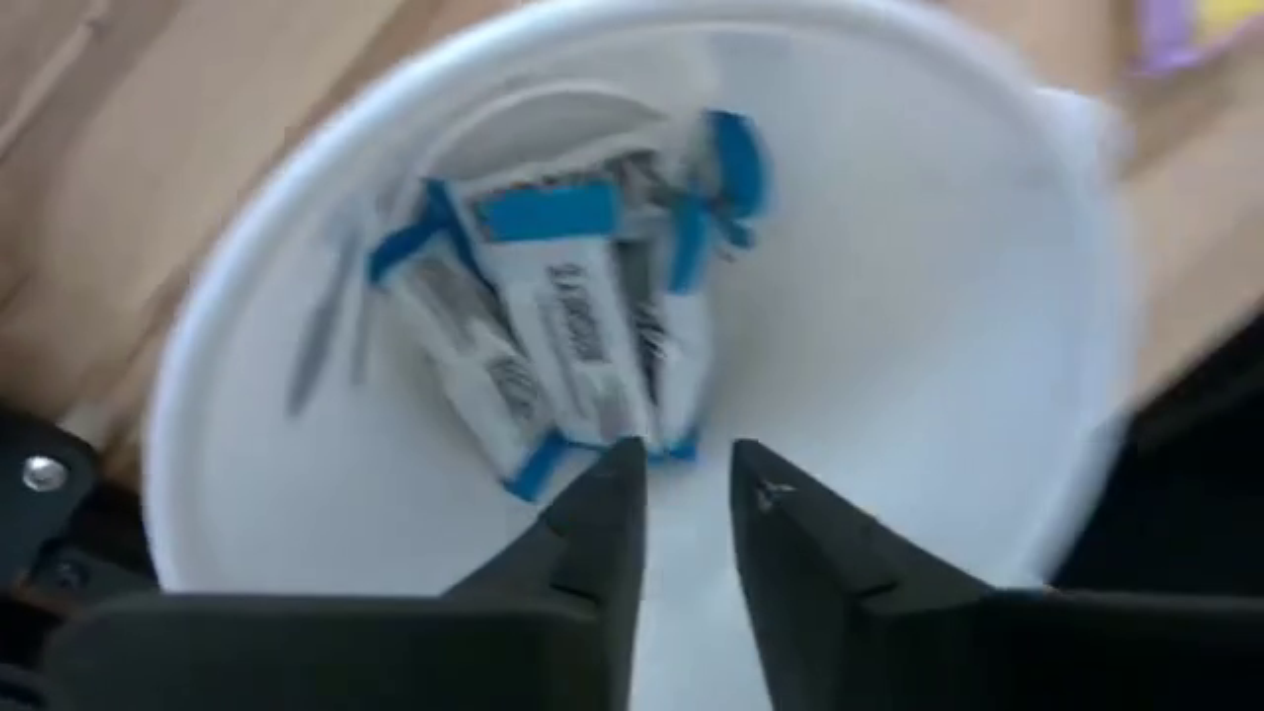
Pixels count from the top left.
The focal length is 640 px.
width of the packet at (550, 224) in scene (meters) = 0.03
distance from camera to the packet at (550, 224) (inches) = 6
